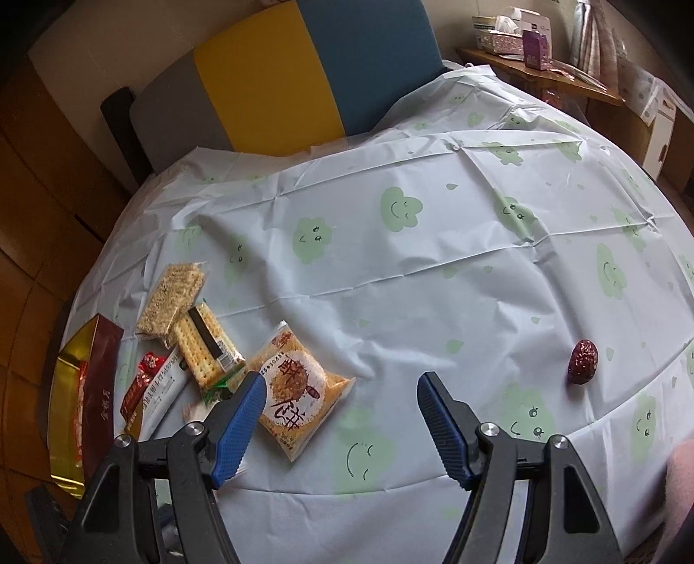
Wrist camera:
Estimate how far from the lens the long white sachet @ x=167, y=390 is.
=> The camera sees the long white sachet @ x=167, y=390 at a depth of 21.4 cm.
Distance from the red sachet @ x=143, y=382 to the sesame bar @ x=171, y=299?
=> The estimated distance from the red sachet @ x=143, y=382 to the sesame bar @ x=171, y=299 is 10.1 cm.
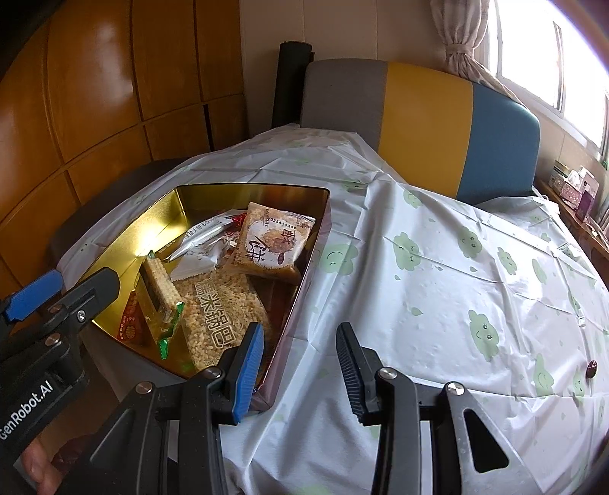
Estimate how far from the lens the white tablecloth @ x=437, y=266 is.
=> The camera sees the white tablecloth @ x=437, y=266 at a depth of 26.8 cm.
Distance from the large puffed-rice bag @ x=216, y=316 to the white tablecloth @ x=437, y=266?
=> The estimated distance from the large puffed-rice bag @ x=216, y=316 to the white tablecloth @ x=437, y=266 is 26.6 cm.
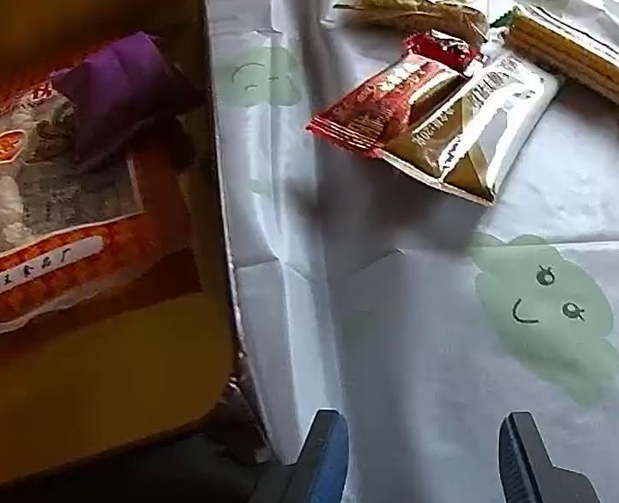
Estimate how far from the lens the long wafer pack @ x=579, y=59 is.
=> The camera sees the long wafer pack @ x=579, y=59 at a depth of 23.5 cm.
Distance from the purple packet @ x=119, y=98 to the long wafer pack @ x=579, y=59?
=> The estimated distance from the purple packet @ x=119, y=98 to the long wafer pack @ x=579, y=59 is 21.8 cm.
